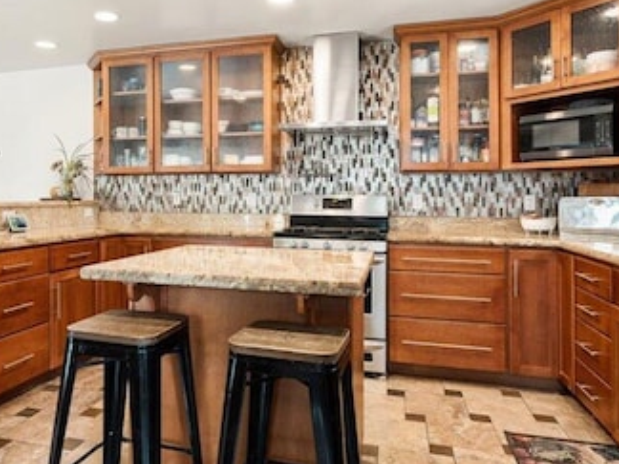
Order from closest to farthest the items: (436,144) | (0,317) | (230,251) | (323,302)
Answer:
(323,302)
(230,251)
(0,317)
(436,144)

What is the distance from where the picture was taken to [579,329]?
116 inches

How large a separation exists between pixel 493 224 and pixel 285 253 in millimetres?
2191

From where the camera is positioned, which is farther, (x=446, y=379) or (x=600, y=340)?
(x=446, y=379)

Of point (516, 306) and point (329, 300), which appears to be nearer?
point (329, 300)

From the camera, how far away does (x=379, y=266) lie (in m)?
3.36

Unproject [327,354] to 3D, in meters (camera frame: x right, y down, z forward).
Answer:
(0.04, 0.31, 1.37)

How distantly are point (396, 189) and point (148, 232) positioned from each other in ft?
6.20

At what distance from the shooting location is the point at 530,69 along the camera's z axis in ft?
11.3

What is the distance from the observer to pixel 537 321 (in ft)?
10.6

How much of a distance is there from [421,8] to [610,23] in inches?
40.1

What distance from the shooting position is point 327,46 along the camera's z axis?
3.75 m

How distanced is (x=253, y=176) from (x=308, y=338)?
9.35ft

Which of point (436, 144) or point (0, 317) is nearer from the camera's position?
point (0, 317)

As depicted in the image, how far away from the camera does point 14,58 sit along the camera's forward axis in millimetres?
4148

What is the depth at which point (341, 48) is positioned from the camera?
12.3 feet

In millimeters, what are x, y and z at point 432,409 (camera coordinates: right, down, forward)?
(634, 938, 2947)

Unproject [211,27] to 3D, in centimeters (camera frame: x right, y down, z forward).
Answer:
(-70, -145, 353)

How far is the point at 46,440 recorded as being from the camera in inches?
92.8

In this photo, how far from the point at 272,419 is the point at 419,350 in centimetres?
180

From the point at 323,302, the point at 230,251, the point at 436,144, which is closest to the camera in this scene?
the point at 323,302

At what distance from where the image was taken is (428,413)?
9.49 feet

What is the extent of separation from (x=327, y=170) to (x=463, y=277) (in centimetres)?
134
